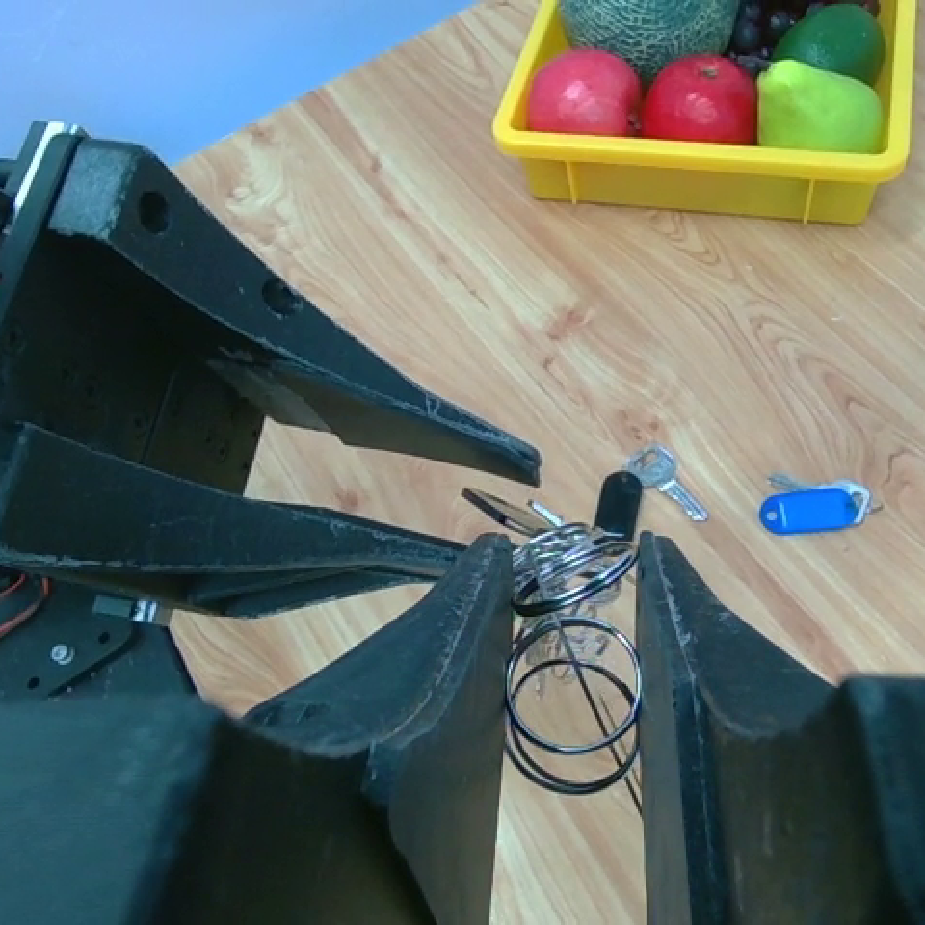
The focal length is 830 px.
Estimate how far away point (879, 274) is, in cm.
50.0
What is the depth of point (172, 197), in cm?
15.4
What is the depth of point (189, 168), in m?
0.623
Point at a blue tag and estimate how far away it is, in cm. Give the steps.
Position in the image: (821, 509)
Endpoints: (759, 515), (859, 506)
Size in pixels = sqrt((859 - 759)^2 + (515 - 506)^2) = 100 px
Physical size ≈ 5.1 cm
Distance from the camera = focal length * physical size / size in pixels = 830 * 5.1 / 100 = 42.3 cm
